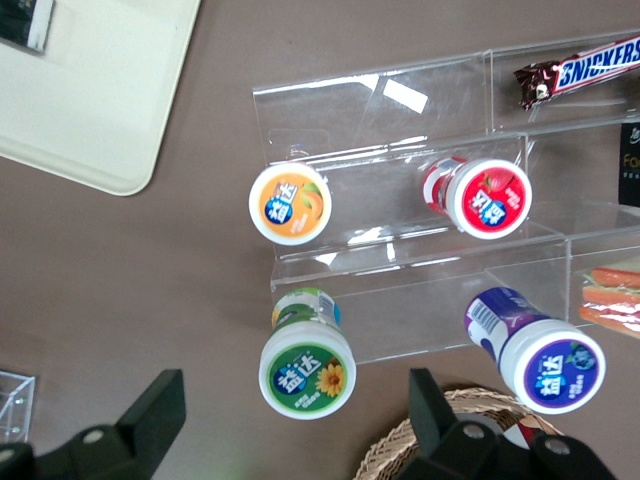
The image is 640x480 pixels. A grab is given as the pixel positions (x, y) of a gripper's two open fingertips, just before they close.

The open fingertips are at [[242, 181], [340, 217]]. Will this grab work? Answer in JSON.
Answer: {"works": true}

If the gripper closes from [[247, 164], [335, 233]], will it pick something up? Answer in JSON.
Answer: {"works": true}

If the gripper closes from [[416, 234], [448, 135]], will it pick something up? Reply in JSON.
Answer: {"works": false, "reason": "slips"}

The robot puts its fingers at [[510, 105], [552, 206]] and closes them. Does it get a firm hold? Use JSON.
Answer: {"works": false, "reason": "misses"}

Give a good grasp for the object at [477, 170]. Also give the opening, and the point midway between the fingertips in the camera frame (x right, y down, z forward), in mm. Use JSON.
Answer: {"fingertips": [[459, 243], [489, 145]], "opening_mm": 77, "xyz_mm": [114, -34, 292]}

